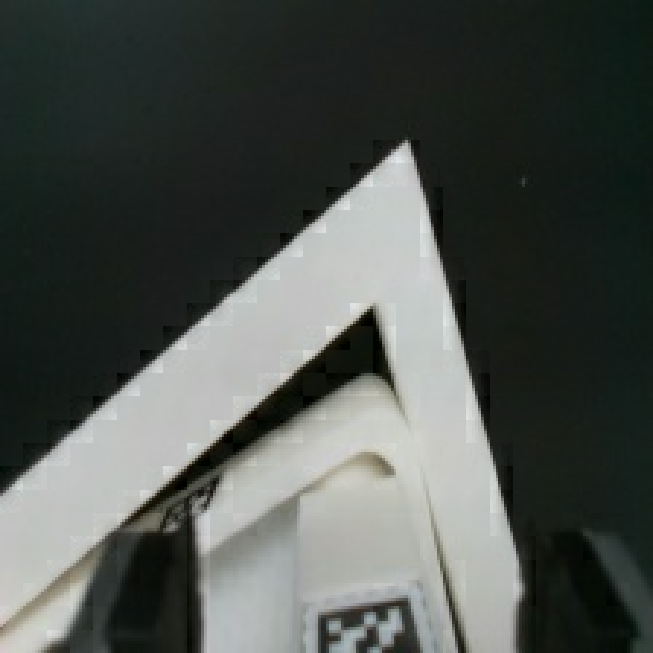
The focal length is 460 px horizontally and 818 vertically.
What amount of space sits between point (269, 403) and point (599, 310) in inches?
4.79

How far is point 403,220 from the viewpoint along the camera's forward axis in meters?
0.137

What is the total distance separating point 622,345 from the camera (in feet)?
0.558

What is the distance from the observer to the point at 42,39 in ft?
0.516

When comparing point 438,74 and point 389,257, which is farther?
point 438,74

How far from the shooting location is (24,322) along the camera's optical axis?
164mm

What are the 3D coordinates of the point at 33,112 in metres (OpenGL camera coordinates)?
(-0.102, 0.041, -0.159)

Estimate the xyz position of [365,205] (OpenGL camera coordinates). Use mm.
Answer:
(10, 19, -137)

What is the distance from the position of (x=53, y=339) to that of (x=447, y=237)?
142 millimetres

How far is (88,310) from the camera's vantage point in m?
0.164

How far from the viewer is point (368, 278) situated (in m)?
0.139

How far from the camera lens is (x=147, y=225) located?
0.533 ft

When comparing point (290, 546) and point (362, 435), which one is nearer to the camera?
point (362, 435)

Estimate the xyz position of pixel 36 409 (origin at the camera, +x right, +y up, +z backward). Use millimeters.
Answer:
(-106, -18, -166)

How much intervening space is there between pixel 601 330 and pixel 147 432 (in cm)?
15.9

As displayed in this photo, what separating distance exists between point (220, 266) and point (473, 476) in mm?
95

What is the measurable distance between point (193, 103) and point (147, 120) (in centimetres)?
1.6

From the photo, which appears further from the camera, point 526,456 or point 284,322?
point 526,456

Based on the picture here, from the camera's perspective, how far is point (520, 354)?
0.169 meters

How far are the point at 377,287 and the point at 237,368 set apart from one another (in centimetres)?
4.5

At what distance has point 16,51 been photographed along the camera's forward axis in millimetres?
157
